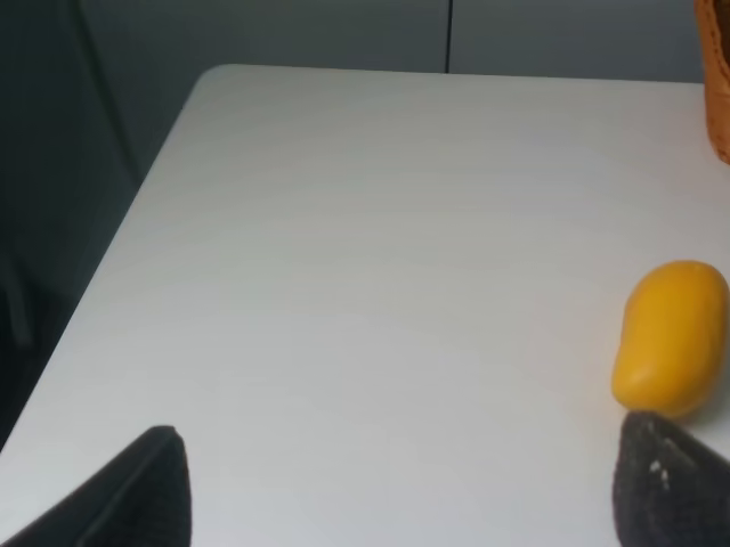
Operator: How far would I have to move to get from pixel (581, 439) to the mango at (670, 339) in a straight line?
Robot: 7.3 cm
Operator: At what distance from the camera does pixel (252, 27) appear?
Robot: About 75.2 cm.
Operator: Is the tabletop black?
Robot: No, the tabletop is white.
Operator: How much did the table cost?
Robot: Can't tell from the photo.
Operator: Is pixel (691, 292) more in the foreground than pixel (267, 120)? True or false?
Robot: True.
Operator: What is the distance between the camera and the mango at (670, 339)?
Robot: The camera is 37.6 cm from the mango at (670, 339).
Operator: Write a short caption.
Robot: A rounded yellow-orange object sits on a white table in front of a dark gripper.
